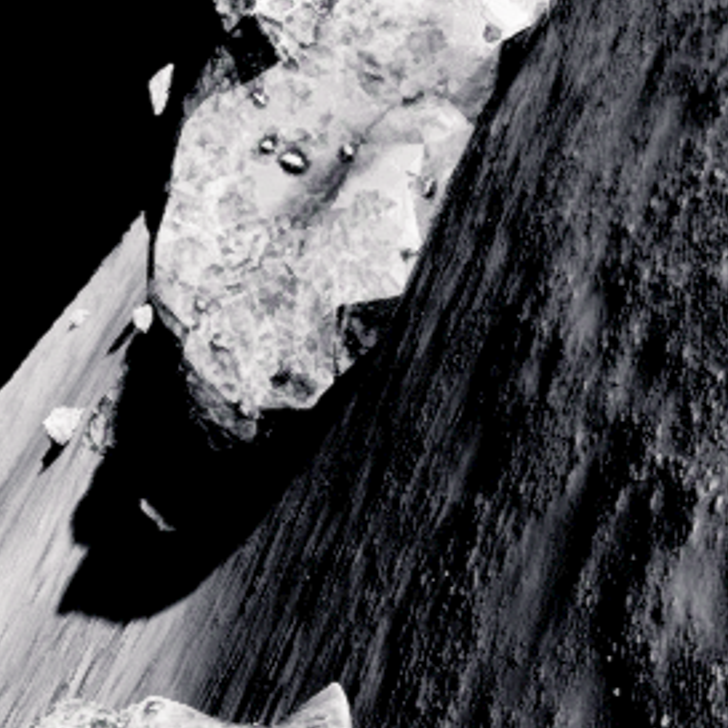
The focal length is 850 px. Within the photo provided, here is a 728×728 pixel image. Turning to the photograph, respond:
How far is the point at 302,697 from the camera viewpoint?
11352mm

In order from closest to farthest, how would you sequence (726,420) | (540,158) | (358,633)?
1. (726,420)
2. (358,633)
3. (540,158)

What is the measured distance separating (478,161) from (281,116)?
4.10 metres

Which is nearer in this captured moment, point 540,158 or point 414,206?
point 540,158

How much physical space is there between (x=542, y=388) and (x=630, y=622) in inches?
130

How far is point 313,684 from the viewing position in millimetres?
11170

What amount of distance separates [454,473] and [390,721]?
2543mm

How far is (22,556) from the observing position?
44.9m

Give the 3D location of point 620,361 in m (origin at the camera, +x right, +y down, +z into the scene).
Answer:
(2.17, -0.08, 7.32)

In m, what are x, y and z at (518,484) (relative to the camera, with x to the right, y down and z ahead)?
(1.42, 1.00, 8.15)

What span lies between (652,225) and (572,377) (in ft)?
5.32

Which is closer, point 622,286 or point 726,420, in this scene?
point 726,420

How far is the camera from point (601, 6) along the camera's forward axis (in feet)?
43.6

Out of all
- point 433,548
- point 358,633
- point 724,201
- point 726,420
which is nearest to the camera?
point 726,420

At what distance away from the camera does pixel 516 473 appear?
8.32m

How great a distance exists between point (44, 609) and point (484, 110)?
31759 mm

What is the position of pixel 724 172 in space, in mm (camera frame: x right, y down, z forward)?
(3082, -1663, 7061)

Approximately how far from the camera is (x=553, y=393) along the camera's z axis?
328 inches

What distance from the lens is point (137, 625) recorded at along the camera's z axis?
94.5ft

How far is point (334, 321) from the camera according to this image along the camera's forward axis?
597 inches

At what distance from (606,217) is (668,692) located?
5.32 meters

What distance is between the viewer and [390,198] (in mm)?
14715

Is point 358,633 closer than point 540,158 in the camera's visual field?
Yes
